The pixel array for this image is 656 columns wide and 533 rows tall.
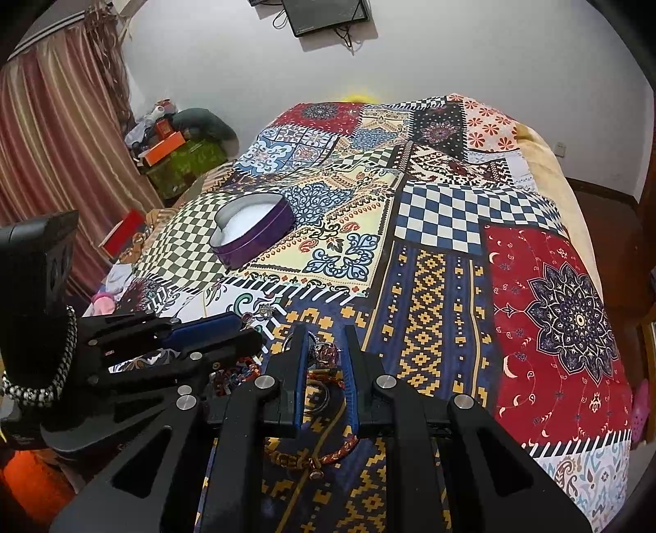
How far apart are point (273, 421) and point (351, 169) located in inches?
13.78

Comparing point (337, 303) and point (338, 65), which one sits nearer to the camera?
point (337, 303)

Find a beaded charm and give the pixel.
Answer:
(325, 352)

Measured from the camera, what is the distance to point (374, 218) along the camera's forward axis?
0.742 ft

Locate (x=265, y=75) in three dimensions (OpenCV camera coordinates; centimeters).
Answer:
(-32.0, -117.0, 116.3)

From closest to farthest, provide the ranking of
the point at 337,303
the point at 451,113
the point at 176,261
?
1. the point at 337,303
2. the point at 176,261
3. the point at 451,113

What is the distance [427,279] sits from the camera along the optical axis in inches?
7.33

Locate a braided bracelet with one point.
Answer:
(311, 453)

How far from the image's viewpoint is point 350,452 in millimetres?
94

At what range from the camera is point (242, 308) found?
19.0 cm

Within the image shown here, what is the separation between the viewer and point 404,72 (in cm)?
95.4

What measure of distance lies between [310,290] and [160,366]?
114 mm

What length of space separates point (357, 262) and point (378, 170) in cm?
16.9

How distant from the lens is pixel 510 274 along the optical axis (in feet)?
0.551

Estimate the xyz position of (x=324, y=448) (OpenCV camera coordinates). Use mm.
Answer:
(3, 81, 95)

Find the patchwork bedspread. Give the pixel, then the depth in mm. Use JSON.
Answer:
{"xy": [451, 229], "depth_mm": 216}

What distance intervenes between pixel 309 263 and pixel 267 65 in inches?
60.37

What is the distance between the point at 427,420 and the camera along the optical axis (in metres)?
0.062

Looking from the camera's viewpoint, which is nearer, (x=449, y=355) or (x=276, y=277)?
(x=449, y=355)

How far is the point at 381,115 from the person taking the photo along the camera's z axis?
0.589m
